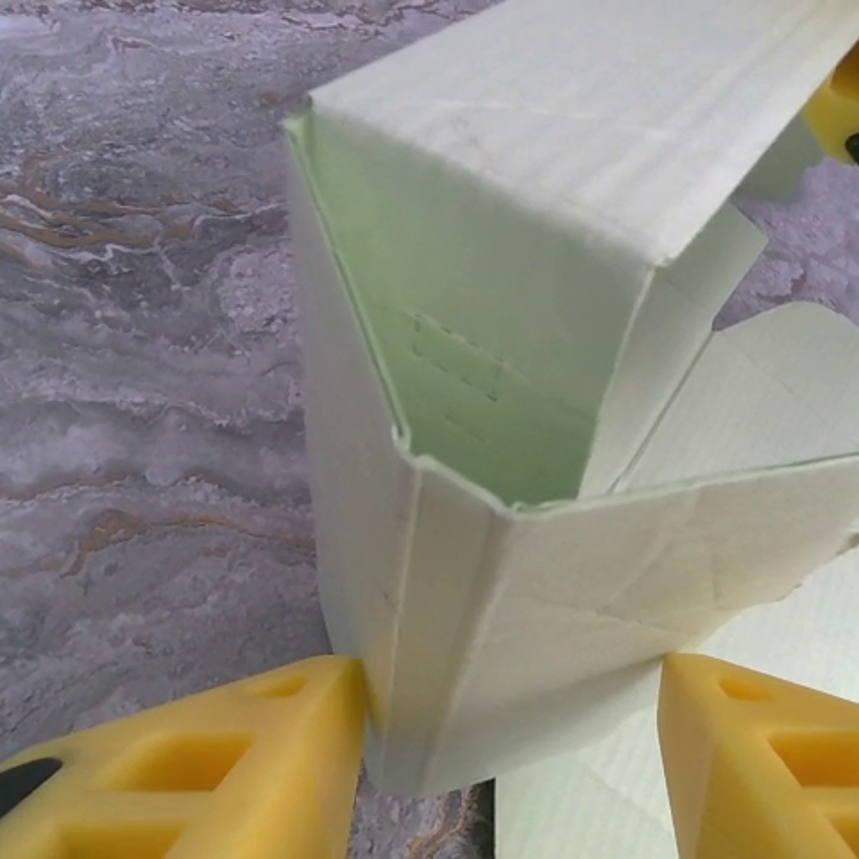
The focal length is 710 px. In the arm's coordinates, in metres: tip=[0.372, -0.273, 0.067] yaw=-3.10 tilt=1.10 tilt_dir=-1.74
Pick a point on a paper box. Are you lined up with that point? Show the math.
Paper box: pixel (510, 269)
Where the gripper would land if lowered vertically: (510, 694)
Offset right in the image: about -0.020 m
Offset up in the image: about 0.022 m
Image right, in the arm's axes = (cos(yaw), sin(yaw)) = (cos(-3.10), sin(-3.10)) = (-0.999, -0.042)
Image up, in the arm's axes = (-sin(yaw), cos(yaw)) = (0.042, -0.999)
Move = offset right * image right + offset up * image up = -0.020 * (-0.999, -0.042) + 0.022 * (0.042, -0.999) = (0.021, -0.021) m
New position = tip + move = (0.372, -0.273) + (0.021, -0.021) = (0.393, -0.294) m
Distance to move = sqrt(0.021^2 + (-0.021)^2) = 0.030 m
Lined up (within 0.02 m)? 0.030 >= 0.02, so no
